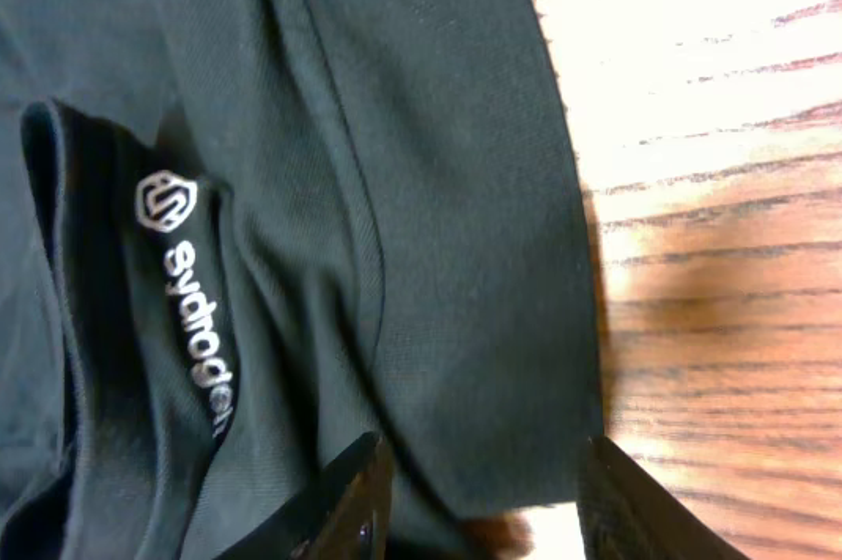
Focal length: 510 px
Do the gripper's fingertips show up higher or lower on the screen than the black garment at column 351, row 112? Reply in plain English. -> The gripper's fingertips are lower in the photo.
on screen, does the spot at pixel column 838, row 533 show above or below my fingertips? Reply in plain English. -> The spot at pixel column 838, row 533 appears below the fingertips in the image.
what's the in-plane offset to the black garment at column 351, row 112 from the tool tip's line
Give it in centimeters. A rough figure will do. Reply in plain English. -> That's 4cm left and 5cm up.
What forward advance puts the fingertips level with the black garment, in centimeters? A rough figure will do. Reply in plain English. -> 7cm in the pointing direction.
